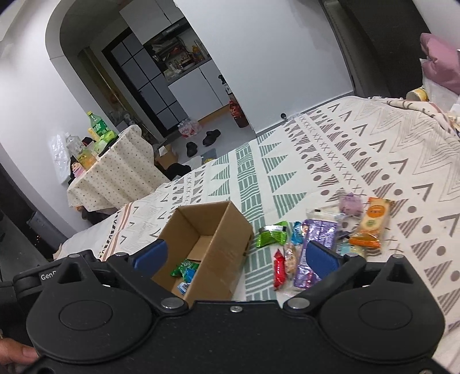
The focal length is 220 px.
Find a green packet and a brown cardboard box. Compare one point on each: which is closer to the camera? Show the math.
Green packet: pixel (270, 234), depth ≈ 36.4 cm
Brown cardboard box: pixel (222, 234), depth ≈ 32.9 cm
Comparison: 32.9 < 36.4
Closer: brown cardboard box
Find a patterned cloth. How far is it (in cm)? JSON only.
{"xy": [125, 174], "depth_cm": 96.7}
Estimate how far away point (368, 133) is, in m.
0.43
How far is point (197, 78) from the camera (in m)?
2.43
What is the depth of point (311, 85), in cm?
142.1
